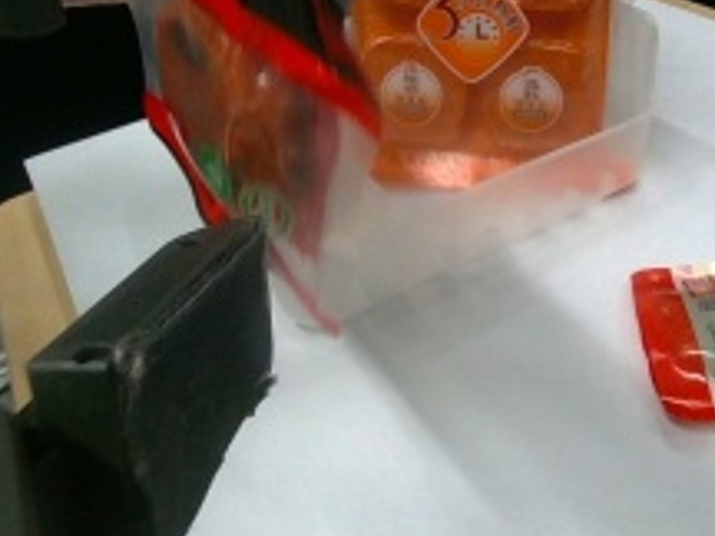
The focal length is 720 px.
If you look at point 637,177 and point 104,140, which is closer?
point 637,177

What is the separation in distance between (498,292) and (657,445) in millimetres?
111

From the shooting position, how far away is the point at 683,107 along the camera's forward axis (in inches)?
17.48

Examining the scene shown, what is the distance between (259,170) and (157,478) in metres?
0.13

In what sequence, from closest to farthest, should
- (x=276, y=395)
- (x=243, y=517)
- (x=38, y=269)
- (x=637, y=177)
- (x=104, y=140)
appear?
1. (x=243, y=517)
2. (x=276, y=395)
3. (x=637, y=177)
4. (x=38, y=269)
5. (x=104, y=140)

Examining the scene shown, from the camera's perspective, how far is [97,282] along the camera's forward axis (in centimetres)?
42.7

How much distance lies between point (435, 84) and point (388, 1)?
52 mm

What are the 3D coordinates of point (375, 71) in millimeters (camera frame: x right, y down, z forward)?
(11, -113, 409)

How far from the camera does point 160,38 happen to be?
211 millimetres

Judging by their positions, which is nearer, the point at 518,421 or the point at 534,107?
the point at 518,421

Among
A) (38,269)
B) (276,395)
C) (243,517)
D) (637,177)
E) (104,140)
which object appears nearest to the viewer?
(243,517)

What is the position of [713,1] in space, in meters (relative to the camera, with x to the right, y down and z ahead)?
(0.727, -0.548, 1.352)

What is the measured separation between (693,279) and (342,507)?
18.4 centimetres

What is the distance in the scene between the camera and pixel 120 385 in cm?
6.6

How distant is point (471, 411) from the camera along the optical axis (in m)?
0.30

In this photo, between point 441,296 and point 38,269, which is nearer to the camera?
point 441,296

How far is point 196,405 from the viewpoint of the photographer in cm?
8.0

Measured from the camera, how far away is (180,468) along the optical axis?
77 mm

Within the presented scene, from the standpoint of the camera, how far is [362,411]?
31.5cm

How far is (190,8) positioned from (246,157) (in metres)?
0.04

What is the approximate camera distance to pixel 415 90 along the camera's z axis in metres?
0.41

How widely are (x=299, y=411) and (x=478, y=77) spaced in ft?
0.67

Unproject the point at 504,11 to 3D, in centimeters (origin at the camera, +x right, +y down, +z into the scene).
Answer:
(7.9, -13.9, 37.4)
